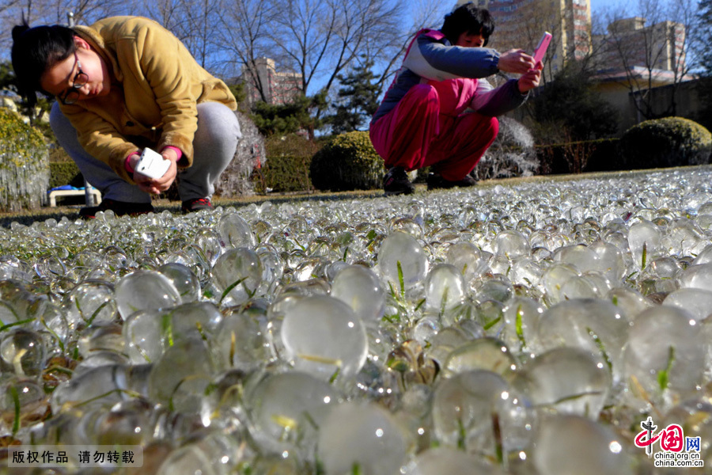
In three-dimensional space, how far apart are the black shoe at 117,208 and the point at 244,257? 4.6 feet
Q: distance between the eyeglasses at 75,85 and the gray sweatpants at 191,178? 1.8 feet
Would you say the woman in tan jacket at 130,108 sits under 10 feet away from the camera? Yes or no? yes
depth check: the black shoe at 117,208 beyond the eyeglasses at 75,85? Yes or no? yes
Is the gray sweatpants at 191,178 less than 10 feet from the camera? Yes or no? yes
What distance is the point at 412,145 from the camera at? 8.2 feet
